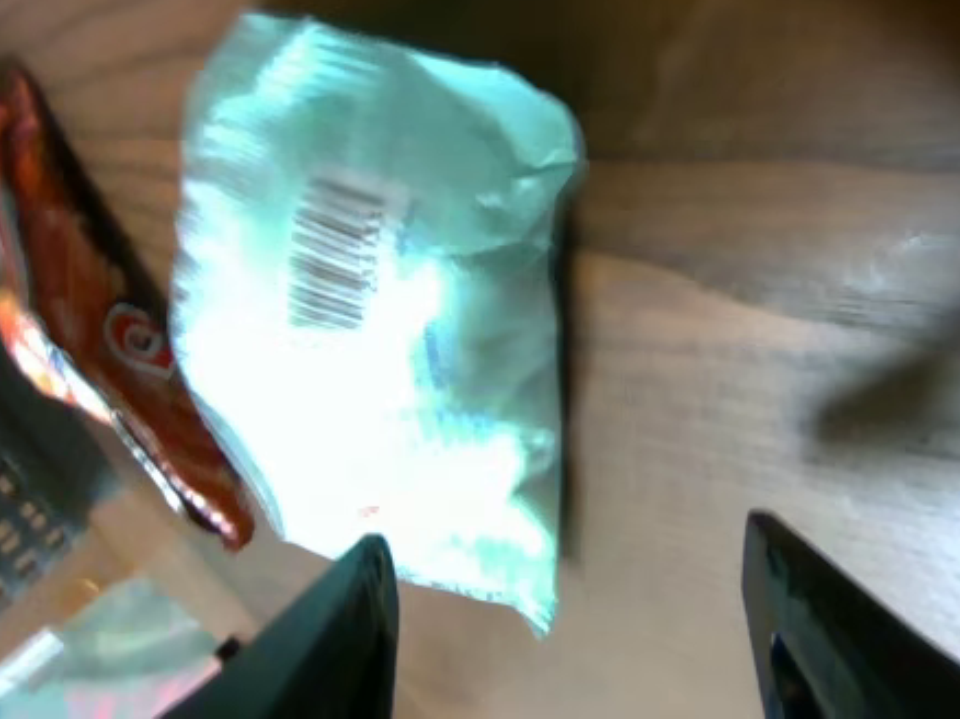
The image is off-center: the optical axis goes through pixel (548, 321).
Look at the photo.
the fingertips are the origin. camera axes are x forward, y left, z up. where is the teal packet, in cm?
(-0.9, 1.9, 5.4)

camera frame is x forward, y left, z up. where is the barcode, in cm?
(8.6, 2.5, 1.2)

